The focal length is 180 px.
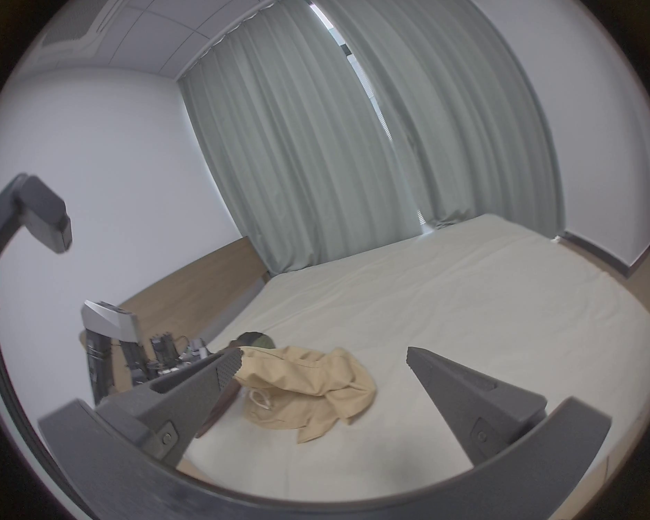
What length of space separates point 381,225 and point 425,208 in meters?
0.35

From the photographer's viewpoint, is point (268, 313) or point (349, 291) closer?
point (349, 291)

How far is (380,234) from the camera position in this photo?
1.35 metres

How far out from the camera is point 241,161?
1.35 m

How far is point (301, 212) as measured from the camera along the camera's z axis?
1416 millimetres

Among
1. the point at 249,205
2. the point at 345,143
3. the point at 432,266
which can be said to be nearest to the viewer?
the point at 432,266

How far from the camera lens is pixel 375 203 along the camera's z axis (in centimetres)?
125.1

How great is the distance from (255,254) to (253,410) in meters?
1.38

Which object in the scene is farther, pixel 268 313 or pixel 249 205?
pixel 249 205

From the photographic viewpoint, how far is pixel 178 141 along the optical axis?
1151mm

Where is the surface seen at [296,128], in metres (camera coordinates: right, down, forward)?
(-0.214, -0.991, 1.150)

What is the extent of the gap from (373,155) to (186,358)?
1416mm

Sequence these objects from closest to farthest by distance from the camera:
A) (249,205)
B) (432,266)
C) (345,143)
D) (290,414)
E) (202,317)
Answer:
(290,414) < (432,266) < (202,317) < (345,143) < (249,205)

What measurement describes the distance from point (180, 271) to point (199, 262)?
6.24 inches

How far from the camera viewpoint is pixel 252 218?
5.119 ft

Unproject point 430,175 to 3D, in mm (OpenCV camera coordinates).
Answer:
(730, -582, 1062)

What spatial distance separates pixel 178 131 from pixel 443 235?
241.1 cm

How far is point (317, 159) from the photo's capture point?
122.0 centimetres

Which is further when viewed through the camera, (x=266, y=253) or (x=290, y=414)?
(x=266, y=253)

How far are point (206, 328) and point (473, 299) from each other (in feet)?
4.70

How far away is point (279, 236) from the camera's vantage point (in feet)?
5.15

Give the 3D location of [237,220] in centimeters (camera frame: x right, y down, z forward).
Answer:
(-82.3, -37.4, 155.1)

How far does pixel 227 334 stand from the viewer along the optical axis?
3.123 feet
